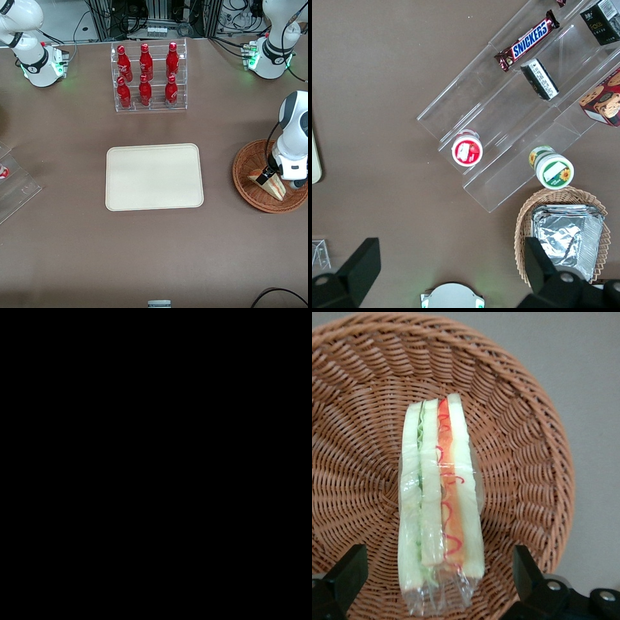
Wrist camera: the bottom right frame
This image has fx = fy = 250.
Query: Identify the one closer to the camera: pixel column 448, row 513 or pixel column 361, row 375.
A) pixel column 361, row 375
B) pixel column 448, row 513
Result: B
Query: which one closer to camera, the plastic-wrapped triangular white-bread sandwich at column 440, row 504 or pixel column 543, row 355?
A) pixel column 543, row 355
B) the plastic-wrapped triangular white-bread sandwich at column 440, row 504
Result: B
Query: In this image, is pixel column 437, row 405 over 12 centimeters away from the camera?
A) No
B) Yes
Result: B
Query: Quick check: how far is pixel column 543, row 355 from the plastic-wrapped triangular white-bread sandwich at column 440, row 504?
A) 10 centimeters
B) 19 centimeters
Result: B
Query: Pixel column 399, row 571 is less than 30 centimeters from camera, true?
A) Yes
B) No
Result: A
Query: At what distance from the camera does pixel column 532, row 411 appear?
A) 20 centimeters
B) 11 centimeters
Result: A
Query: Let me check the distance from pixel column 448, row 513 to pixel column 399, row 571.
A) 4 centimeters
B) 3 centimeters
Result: A
